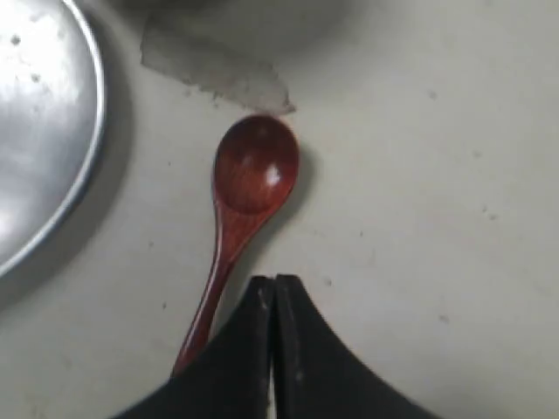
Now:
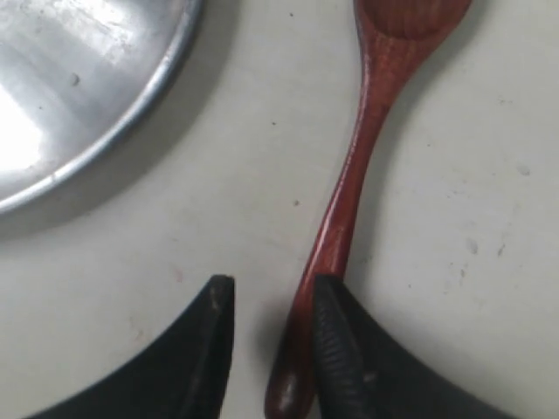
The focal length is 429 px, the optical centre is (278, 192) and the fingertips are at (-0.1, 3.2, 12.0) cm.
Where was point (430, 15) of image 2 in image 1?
[266, 193]
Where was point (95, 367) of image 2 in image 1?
out of view
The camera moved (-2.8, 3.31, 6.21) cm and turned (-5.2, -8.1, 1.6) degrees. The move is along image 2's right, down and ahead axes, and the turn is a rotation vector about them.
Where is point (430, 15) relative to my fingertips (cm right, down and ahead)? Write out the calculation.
Same point in image 1: (266, 193)
Lens distortion: small
Corrected for the turn = (266, 193) rotated by (5.2, 8.1, -1.6) degrees = (326, 153)
Disparity in y = 153 − 15 = 138 px
Pixels from centre = 153 − 192 = -39 px
Depth = (focal length × move down − pixels from centre × move ahead) / disparity = (429 × 3.31 − (-39) × 6.21) / 138 = (1419.99 − (-242.19)) / 138 = 1662.18 / 138 = 12.0 cm
Right of the camera = (x − centre x) × depth / focal length = (430 − 278) × 12.0 / 429 = 4.3 cm
Down from the camera = (y − centre y) × depth / focal length = (15 − 192) × 12.0 / 429 = -5.0 cm
Offset = (right, down, depth) − fingertips = (4.3, -5.0, 12.0) − (-0.1, 3.2, 12.0) = (4.4, -8.2, 0.0) cm
Between the fingers? no
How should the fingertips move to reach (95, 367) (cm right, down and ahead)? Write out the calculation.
Same point in image 1: out of view, so can't triangulate
Depth by eye ≈ 13.5 cm
Right of the camera = (x − centre x) × depth / focal length = (95 − 278) × 13.5 / 429 = -5.8 cm
Down from the camera = (y − centre y) × depth / focal length = (367 − 192) × 13.5 / 429 = 5.5 cm
Offset = (right, down, depth) − fingertips = (-5.8, 5.5, 13.5) − (-0.1, 3.2, 12.0) = (-5.7, 2.3, 1.5) cm
Between the fingers? no
